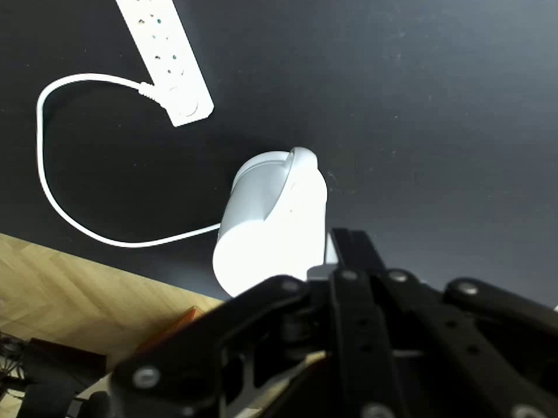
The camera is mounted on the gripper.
What distance separates the dark table near (451, 128) from the camera, in centimetres? 55.3 cm
What's the distance from my viewpoint to the plug near (149, 91), in centimetres? 49.9 cm
Between the plug near (149, 91) and the kettle near (271, 232), what's the distance, in centimetres? 22.5 cm
